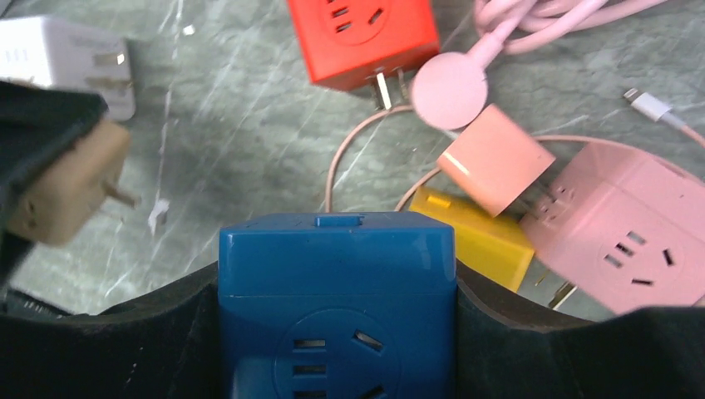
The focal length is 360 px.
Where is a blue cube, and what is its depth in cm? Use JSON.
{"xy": [336, 280], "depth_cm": 8.4}
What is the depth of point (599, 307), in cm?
21.1
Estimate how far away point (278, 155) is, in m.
0.238
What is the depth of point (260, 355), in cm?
8.5
